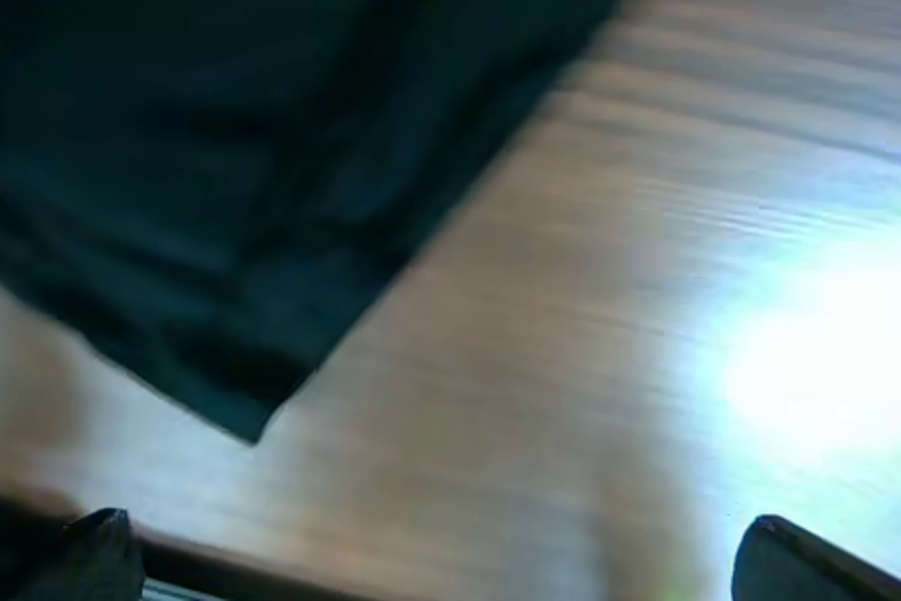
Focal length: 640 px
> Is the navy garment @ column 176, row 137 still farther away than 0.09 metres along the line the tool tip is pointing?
Yes.
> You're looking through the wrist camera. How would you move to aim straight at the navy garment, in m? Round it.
0.09 metres to the left and 0.03 metres up.
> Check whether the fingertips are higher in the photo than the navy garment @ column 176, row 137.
No.
